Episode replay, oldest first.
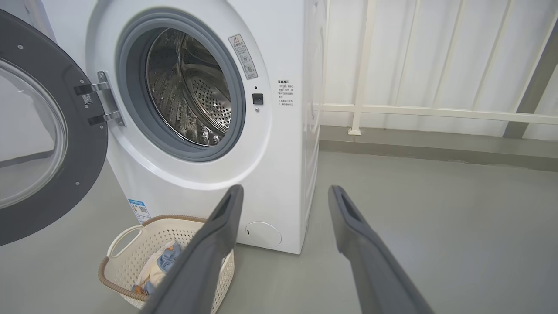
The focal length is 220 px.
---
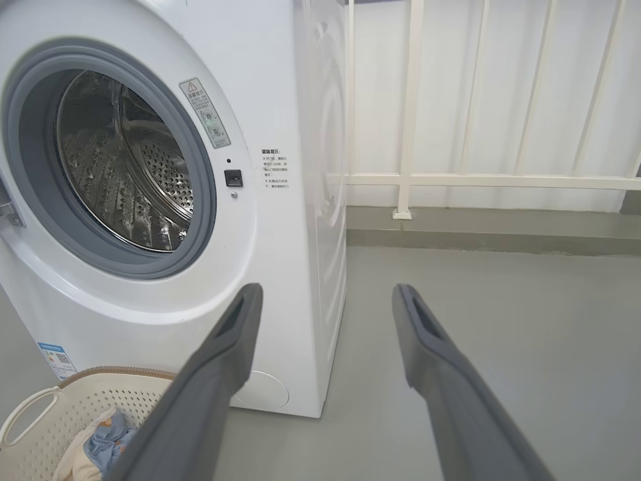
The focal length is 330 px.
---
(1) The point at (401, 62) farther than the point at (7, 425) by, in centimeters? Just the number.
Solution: 63.7
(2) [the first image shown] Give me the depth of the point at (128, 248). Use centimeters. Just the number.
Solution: 53.8
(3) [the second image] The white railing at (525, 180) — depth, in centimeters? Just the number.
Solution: 112.6
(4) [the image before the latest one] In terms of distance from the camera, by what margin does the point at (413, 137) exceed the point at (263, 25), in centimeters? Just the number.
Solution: 87.0
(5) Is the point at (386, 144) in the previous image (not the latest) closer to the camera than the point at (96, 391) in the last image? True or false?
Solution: False.
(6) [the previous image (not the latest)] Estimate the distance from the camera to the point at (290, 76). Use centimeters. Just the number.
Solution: 38.0
